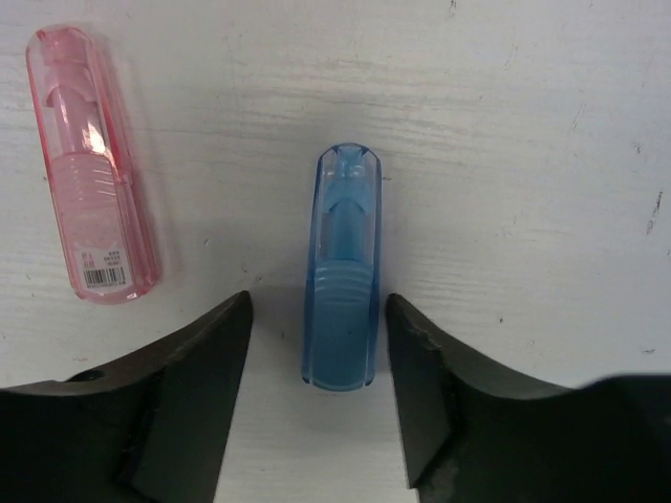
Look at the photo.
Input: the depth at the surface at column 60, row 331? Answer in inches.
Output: 6.0 in.
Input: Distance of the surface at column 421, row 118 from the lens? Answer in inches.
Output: 5.3 in.
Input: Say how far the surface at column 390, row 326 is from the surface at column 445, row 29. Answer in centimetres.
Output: 9.7 cm.
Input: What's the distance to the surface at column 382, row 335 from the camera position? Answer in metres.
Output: 0.154 m.
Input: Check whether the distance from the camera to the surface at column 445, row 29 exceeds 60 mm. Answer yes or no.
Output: Yes.
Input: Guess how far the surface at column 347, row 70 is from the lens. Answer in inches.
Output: 5.1 in.
